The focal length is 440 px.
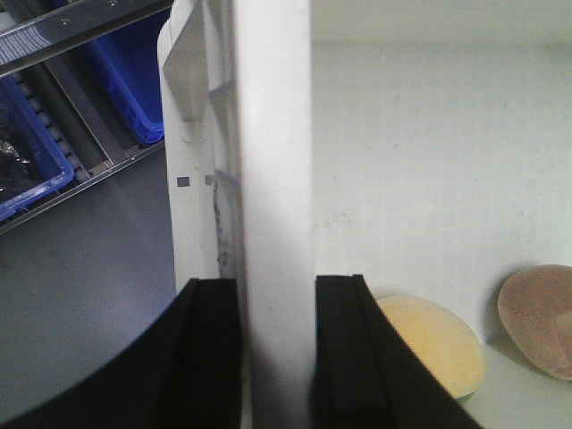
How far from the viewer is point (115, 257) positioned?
3.735 feet

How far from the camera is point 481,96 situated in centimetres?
35.8

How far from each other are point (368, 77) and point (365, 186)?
82 mm

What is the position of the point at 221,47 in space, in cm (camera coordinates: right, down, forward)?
(-1.2, -3.4, 10.1)

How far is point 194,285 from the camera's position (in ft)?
0.34

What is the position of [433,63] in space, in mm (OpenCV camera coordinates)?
(124, -102, 342)

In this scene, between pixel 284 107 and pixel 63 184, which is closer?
pixel 284 107

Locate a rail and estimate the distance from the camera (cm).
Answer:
[72, 27], 45.0 cm

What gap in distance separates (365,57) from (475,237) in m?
0.17

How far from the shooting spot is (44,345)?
43.19 inches

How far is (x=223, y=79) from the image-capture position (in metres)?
0.10

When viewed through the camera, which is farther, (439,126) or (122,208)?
(122,208)

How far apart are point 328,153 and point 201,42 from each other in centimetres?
15.8

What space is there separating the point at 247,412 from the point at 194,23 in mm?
143

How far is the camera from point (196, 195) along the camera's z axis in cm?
22.9

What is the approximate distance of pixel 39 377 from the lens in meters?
1.09

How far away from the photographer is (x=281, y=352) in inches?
3.40

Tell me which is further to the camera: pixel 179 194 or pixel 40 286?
pixel 40 286
